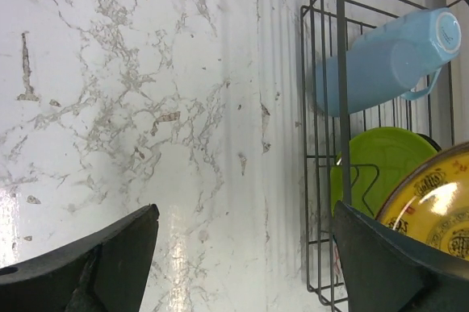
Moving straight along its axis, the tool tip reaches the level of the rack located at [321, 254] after 11 centimetres.
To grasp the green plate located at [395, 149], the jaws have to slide right.
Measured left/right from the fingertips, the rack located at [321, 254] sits 10 centimetres right.
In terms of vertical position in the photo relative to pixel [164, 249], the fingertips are further up.
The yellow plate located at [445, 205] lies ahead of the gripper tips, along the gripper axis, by 4 centimetres.
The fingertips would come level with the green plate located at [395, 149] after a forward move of 16 centimetres.
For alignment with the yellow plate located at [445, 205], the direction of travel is right.
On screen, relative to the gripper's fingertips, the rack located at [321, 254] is lower.
